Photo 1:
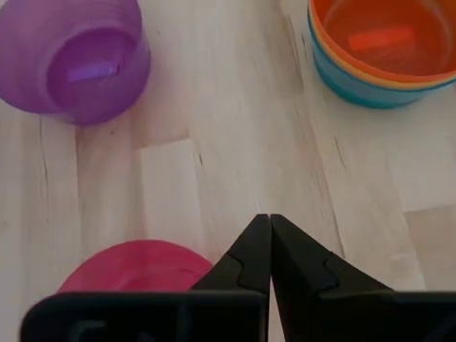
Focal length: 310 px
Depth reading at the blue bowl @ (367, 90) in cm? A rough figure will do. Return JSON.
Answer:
{"result_cm": 20}
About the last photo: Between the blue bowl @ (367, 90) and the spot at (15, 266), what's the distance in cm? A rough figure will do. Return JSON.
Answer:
{"result_cm": 28}
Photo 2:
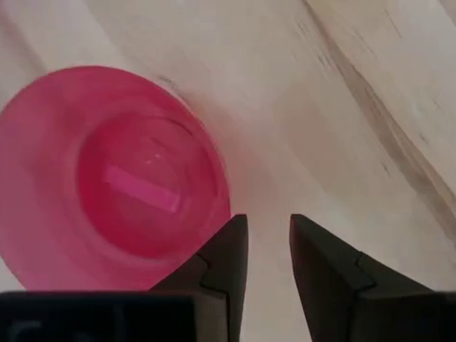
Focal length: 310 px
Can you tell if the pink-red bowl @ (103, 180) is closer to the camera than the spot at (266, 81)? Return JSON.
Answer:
{"result": false}
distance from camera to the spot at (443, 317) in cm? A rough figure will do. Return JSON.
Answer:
{"result_cm": 4}
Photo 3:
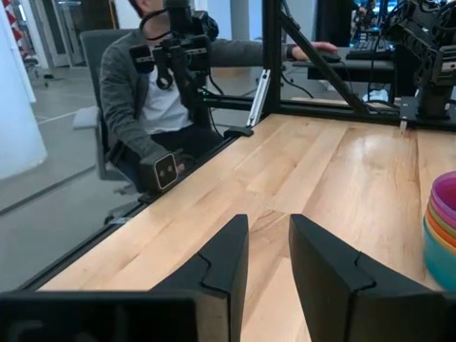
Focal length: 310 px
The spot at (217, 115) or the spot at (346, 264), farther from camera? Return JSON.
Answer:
{"result": "spot at (217, 115)"}
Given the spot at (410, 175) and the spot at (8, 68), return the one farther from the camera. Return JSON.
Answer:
{"result": "spot at (8, 68)"}
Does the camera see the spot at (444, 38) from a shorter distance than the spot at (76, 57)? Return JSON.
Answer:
{"result": true}
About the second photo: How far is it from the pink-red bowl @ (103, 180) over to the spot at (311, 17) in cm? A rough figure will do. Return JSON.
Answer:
{"result_cm": 14}
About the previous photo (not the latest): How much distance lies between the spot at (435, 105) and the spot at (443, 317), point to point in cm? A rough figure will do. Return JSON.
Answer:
{"result_cm": 14}
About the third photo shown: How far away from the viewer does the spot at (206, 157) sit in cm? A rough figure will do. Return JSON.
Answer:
{"result_cm": 55}
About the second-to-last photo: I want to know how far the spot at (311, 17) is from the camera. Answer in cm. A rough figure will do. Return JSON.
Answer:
{"result_cm": 15}
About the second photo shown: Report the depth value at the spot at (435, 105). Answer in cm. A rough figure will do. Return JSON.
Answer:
{"result_cm": 14}
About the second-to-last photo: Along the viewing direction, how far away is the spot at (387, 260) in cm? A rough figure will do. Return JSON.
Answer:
{"result_cm": 16}
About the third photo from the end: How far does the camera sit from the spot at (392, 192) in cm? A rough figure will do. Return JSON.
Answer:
{"result_cm": 21}
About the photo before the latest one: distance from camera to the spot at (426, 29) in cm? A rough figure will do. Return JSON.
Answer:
{"result_cm": 14}
